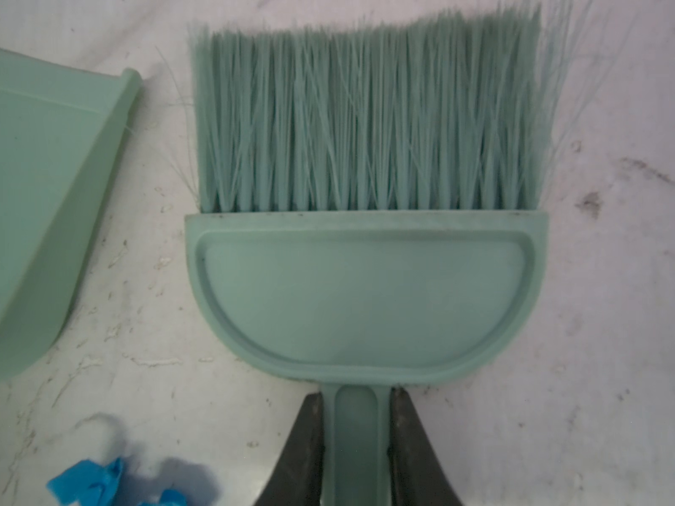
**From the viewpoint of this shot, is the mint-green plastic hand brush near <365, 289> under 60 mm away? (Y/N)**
N

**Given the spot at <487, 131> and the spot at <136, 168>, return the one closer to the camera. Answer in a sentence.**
It looks like the spot at <487, 131> is nearer.

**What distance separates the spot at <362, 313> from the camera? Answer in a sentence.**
It's about 94 mm away.

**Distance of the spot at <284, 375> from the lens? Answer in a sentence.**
That's 96 mm.

